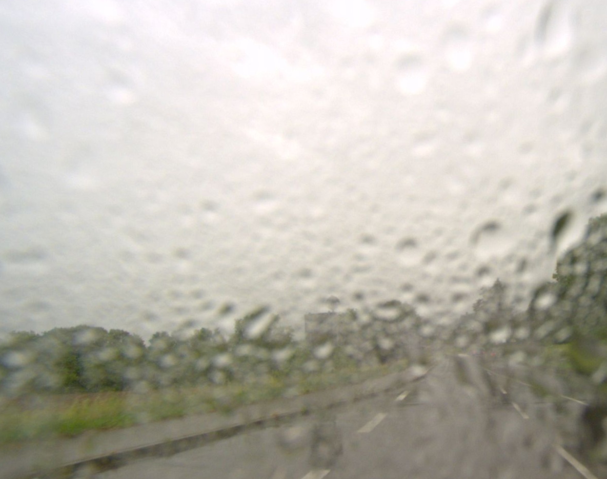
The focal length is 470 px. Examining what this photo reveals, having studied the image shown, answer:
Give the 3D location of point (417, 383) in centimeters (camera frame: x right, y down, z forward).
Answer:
(527, 664, 2080)

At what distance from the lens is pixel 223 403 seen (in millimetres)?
13194

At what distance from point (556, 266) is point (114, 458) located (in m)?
35.8

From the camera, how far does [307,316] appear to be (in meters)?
20.5

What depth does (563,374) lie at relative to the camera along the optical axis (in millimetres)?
25957

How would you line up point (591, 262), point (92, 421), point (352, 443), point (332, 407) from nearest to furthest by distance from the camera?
point (352, 443)
point (92, 421)
point (332, 407)
point (591, 262)

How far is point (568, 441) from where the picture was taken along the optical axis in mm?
6894

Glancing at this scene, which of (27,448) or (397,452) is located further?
(27,448)

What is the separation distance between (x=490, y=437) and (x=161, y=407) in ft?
29.3

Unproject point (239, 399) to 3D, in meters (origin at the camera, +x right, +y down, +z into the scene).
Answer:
(-1.75, 4.44, 13.18)

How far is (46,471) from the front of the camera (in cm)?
710

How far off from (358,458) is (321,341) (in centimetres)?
1341

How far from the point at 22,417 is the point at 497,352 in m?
36.0

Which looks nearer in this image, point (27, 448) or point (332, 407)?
point (27, 448)

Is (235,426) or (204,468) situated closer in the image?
(204,468)

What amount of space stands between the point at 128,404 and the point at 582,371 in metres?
21.7

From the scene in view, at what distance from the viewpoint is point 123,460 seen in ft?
26.3

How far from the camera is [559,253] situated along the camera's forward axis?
3590 centimetres

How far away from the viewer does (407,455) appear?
22.8 ft

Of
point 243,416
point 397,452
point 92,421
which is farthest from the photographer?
point 92,421

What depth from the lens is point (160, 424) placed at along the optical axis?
11.1 meters

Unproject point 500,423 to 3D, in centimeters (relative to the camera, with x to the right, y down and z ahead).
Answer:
(427, 394, 909)

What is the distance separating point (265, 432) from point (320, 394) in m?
5.85
